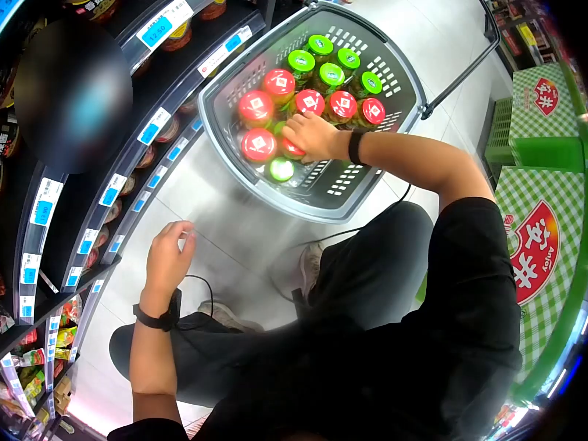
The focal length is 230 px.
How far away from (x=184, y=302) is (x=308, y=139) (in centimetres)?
74.0

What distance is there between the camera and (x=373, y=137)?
342mm

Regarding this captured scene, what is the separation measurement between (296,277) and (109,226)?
0.69m

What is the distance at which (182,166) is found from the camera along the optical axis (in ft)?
2.33

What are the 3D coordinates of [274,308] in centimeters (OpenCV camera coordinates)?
(-7.3, 35.1, 85.1)

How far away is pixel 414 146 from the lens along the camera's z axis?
0.964 ft

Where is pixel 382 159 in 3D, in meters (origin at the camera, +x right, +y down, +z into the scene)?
(0.145, -0.095, 0.334)

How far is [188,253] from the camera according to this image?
349mm

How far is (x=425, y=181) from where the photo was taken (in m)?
0.28

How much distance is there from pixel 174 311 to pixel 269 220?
504 mm

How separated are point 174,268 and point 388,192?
2.771 feet

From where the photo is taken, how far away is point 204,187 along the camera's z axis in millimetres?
715

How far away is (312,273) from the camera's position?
0.79 meters

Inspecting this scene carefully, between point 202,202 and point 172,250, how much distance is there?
431 millimetres

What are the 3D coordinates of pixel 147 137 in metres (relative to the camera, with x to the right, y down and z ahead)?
(-0.288, -0.166, 0.357)

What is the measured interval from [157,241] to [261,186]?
20.1cm

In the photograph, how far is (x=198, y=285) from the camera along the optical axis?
2.473 ft

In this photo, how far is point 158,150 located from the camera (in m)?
0.52
